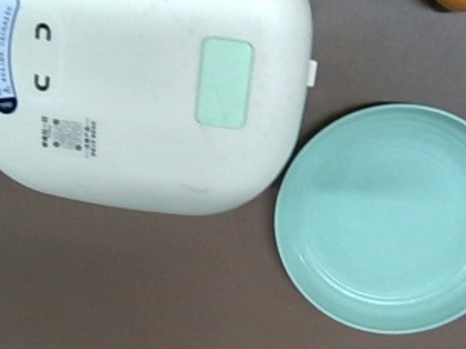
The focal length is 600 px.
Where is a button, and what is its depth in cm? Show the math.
Location: (225, 80)
Edges: (219, 126), (229, 39)
Apparent size = √((229 − 219)² + (126 − 39)²) = 88 px
Physical size ≈ 4.4 cm
Depth = focal length × physical size / apparent size = 600 × 4.4 / 88 = 30.0 cm
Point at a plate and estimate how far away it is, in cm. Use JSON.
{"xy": [399, 214], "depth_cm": 49.9}
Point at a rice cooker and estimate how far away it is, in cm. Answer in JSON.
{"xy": [133, 51], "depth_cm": 29.5}
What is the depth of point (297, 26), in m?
0.30
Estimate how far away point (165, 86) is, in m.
0.30
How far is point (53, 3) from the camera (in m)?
0.29
